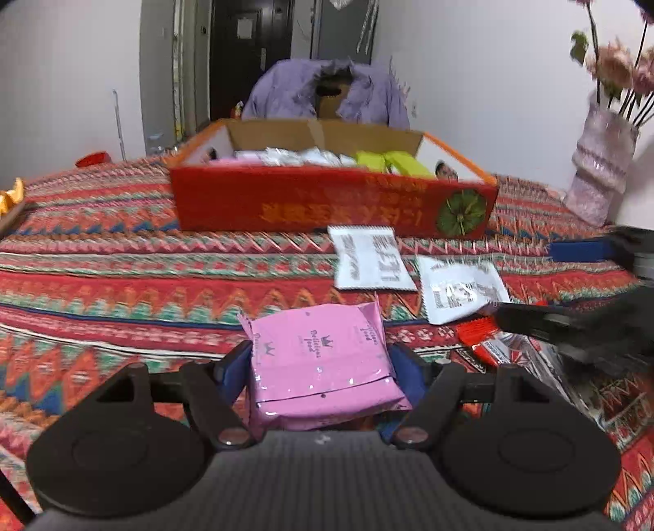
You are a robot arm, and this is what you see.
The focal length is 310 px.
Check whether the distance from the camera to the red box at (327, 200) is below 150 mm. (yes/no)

No.

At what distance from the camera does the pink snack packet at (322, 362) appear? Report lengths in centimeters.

About 13.2 cm.

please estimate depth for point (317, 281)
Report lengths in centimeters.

About 23.9 cm.

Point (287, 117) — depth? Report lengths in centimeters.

About 97.2 cm.

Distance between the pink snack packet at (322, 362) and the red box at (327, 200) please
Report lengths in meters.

About 0.174 m.

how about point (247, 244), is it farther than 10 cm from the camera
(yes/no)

Yes.

